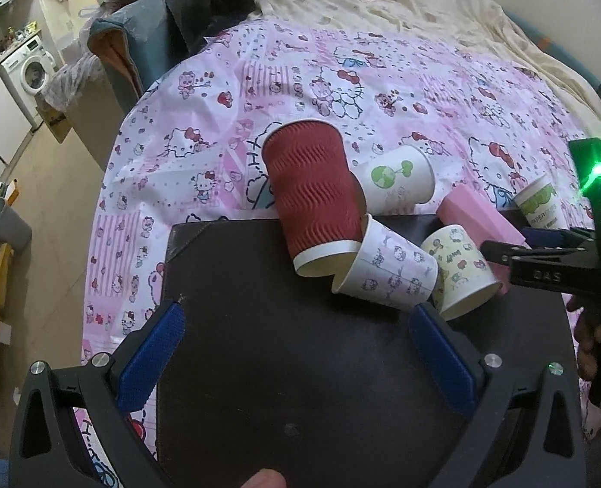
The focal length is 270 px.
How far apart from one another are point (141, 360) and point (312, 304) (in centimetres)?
17.3

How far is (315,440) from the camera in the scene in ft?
0.575

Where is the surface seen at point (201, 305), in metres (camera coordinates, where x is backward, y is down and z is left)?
(-0.226, 0.057, 0.089)

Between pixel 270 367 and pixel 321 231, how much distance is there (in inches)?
4.71

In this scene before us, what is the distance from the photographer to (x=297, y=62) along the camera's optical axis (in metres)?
0.422

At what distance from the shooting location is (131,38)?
0.770 ft

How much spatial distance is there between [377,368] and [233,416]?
12.8 centimetres

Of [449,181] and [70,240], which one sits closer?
[449,181]

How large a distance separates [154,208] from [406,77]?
494 mm

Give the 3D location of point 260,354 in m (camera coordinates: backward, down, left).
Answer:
(-0.209, 0.093, 0.033)

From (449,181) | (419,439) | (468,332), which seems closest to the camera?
(419,439)

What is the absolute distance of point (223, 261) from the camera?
0.807 ft

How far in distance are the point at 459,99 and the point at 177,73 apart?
506mm

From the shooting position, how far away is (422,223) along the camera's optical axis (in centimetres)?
28.1

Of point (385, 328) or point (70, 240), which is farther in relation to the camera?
point (70, 240)

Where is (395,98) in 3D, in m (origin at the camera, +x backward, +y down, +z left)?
(-0.384, -0.245, -0.165)

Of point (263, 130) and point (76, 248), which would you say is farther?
point (76, 248)

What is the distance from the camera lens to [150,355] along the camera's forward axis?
3.01 inches

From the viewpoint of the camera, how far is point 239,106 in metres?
0.364

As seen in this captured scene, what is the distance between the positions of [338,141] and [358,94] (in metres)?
0.225

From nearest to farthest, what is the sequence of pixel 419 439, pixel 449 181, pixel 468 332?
1. pixel 419 439
2. pixel 468 332
3. pixel 449 181

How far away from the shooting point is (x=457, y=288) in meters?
0.186

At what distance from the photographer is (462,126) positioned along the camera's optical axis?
36.3 cm
